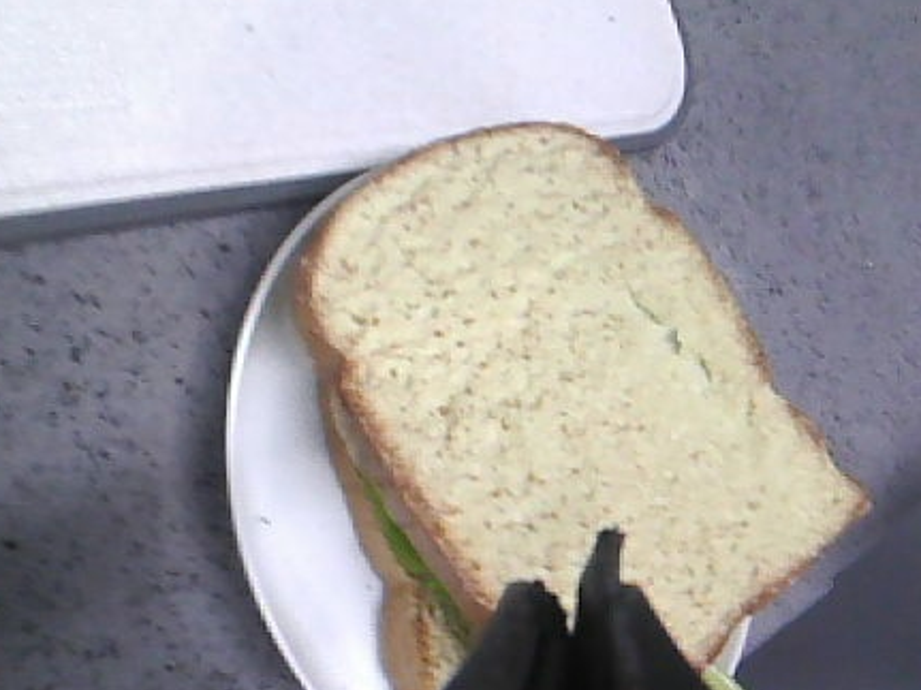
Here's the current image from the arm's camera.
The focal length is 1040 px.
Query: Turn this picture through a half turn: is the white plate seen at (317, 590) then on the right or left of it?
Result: Right.
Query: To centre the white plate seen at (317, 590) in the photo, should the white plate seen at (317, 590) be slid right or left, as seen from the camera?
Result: Right.
